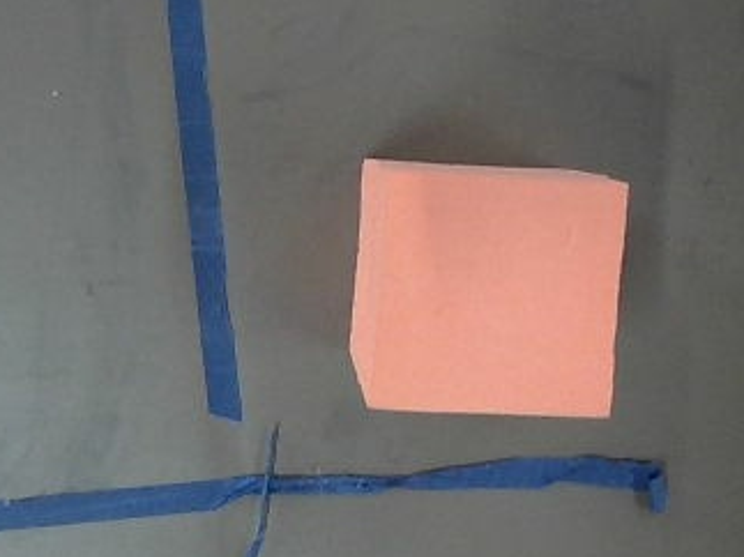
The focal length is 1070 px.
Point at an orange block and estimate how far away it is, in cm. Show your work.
Position in the image: (489, 263)
Edge pixels: (479, 413), (496, 168)
Span in the image = √((496 - 479)² + (413 - 168)²) = 246 px
Actual span ≈ 6.2 cm
Distance from the camera = focal length · actual span / span in the image = 1070 · 6.2 / 246 = 27.0 cm
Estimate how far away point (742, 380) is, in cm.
33.0
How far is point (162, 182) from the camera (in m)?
0.313
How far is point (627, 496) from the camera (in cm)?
33.5
